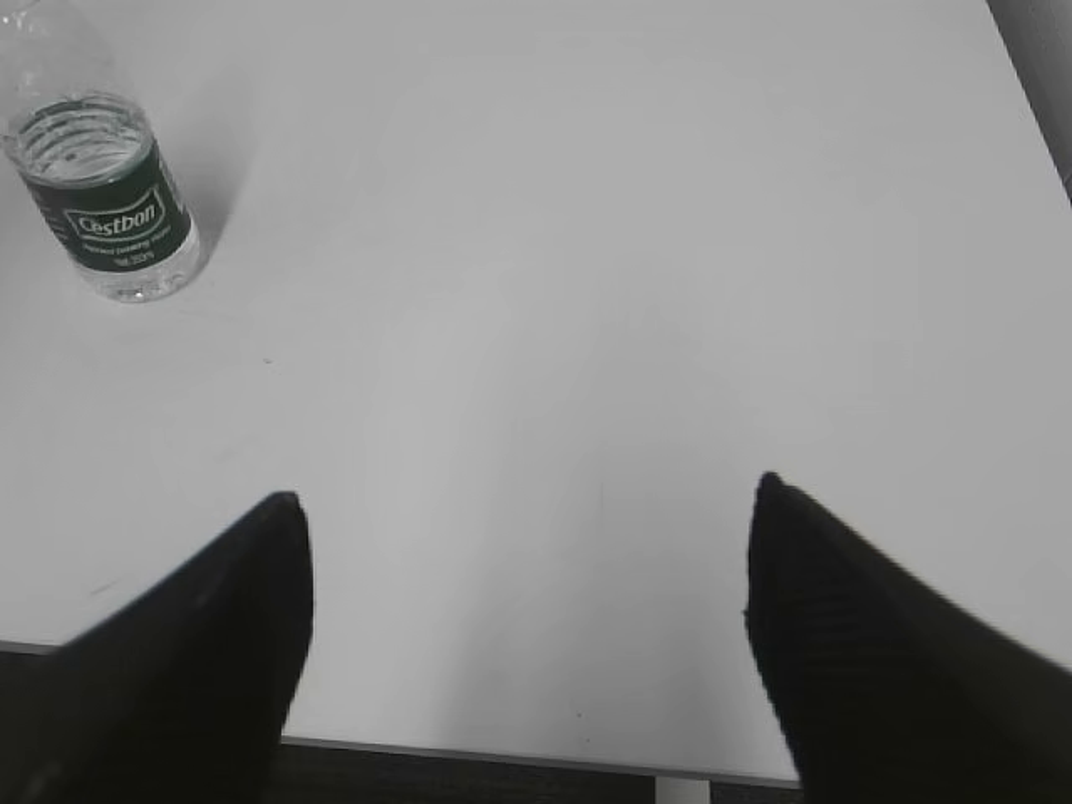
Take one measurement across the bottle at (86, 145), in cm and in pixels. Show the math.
Physical span: about 5.8 cm
Opposite edges: (23, 182), (144, 113)
Apparent span = sqrt((144 - 23)^2 + (182 - 113)^2) = 139 px
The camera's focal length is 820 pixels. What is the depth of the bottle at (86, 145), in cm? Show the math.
Distance from the camera = focal length * physical span / apparent span = 820 * 5.8 / 139 = 34.2 cm
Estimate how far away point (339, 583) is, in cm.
33.6
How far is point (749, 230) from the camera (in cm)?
46.0
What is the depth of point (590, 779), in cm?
31.1
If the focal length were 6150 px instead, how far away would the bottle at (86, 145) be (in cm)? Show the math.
Distance from the camera = focal length * physical span / apparent span = 6150 * 5.8 / 139 = 256.6 cm
